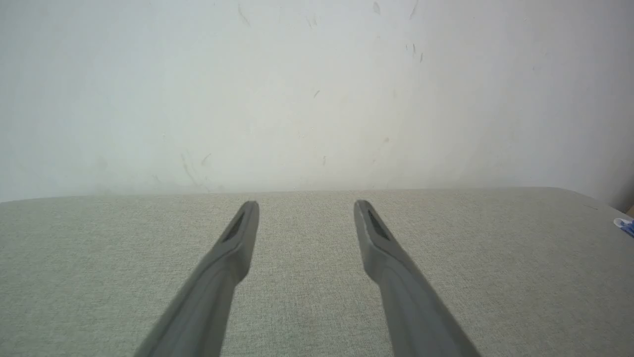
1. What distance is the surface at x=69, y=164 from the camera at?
Approx. 16.0 inches.
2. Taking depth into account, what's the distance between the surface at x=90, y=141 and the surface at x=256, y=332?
Approx. 17.2 inches.
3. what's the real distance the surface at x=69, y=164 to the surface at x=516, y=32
Approx. 32.8 inches.
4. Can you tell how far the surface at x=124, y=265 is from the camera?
Approx. 8.5 inches.
